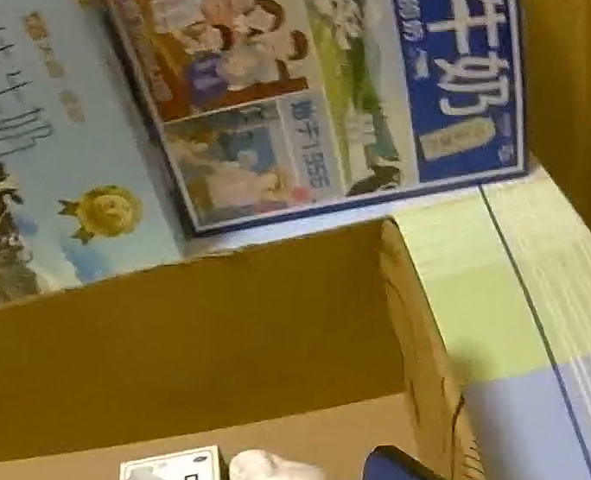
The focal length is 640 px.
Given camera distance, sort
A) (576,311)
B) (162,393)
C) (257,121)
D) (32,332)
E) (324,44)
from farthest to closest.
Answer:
(257,121) > (324,44) > (576,311) > (162,393) > (32,332)

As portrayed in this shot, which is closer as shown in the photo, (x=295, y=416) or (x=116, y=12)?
(x=295, y=416)

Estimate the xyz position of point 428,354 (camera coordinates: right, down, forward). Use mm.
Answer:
(51, 42, 237)

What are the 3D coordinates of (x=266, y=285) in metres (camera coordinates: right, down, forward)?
(-0.014, 0.021, 0.307)

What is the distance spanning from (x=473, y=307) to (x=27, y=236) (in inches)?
12.72

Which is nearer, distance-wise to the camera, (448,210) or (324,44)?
(324,44)

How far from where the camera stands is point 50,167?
0.422 m

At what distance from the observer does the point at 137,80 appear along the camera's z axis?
17.26 inches

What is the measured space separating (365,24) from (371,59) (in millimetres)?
26

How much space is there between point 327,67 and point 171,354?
0.763 ft

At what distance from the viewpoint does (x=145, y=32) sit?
0.418 metres

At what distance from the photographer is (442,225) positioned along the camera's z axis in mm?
483

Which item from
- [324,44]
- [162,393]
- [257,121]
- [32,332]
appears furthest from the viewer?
[257,121]

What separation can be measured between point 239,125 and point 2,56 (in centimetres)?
17.7

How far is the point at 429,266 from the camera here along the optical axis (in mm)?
453

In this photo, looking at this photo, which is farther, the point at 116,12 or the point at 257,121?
the point at 257,121

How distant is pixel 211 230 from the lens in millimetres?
521

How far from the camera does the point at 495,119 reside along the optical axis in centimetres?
47.4

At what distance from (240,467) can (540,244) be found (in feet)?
0.897

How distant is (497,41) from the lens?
0.435 meters

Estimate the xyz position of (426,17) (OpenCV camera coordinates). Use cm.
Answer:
(9.4, -15.3, 42.4)

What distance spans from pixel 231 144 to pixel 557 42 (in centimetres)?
33.0

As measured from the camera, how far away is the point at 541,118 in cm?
60.1
